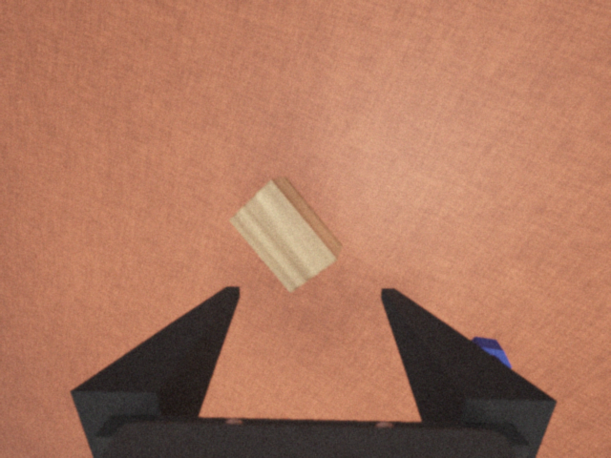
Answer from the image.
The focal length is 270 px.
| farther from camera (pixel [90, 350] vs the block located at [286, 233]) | Pixel [90, 350] |
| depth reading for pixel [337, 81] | 14.2 centimeters |
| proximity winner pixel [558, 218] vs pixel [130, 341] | Pixel [558, 218] |
